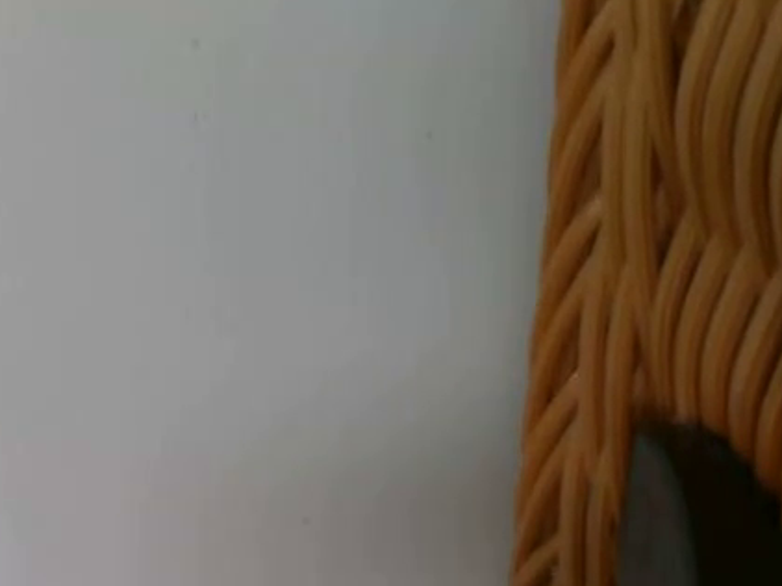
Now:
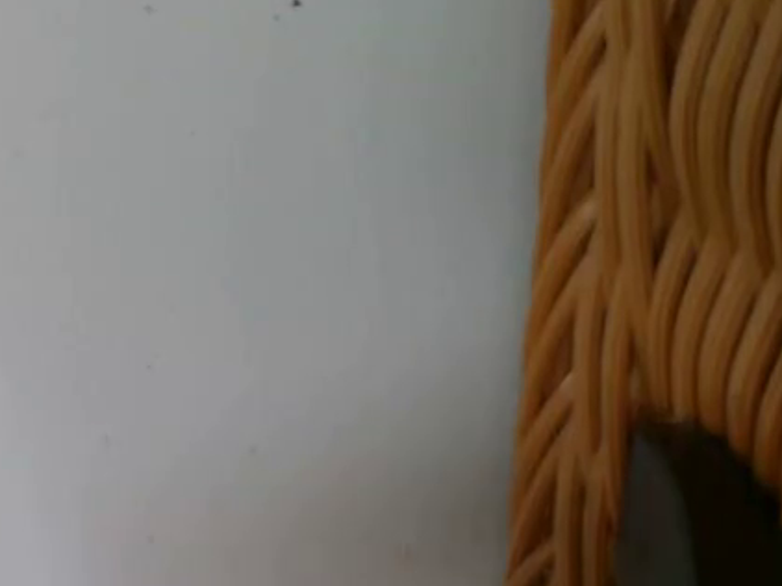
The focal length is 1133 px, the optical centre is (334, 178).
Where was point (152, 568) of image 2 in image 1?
[196, 88]
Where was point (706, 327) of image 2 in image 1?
moved
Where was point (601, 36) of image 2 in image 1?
moved
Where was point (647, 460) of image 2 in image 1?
on the gripper
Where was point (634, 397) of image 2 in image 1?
moved
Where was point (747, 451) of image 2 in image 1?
on the gripper
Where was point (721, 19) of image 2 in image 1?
moved
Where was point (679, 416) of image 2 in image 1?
on the gripper
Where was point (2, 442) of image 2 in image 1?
out of view
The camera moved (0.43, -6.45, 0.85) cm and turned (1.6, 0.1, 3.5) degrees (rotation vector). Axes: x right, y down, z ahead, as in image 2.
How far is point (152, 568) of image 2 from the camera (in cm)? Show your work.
Match in image 1: (196, 88)
Lens distortion: small
With the camera's turn undone = (196, 88) rotated by (-1.6, -0.1, -3.5) degrees = (190, 128)
Parallax in y = 128 − 568 = -440 px
Pixels from centre = 128 − 178 = -50 px
Depth = (focal length × move down − pixels from centre × move ahead) / parallax = (1133 × (-6.45) − (-50) × 0.85) / (-440) = (-7307.85 − (-42.5)) / (-440) = -7265.35 / (-440) = 16.5 cm
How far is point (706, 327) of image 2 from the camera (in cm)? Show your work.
Match in image 1: it moved, so can't triangulate
Estimated depth ≈ 11.2 cm
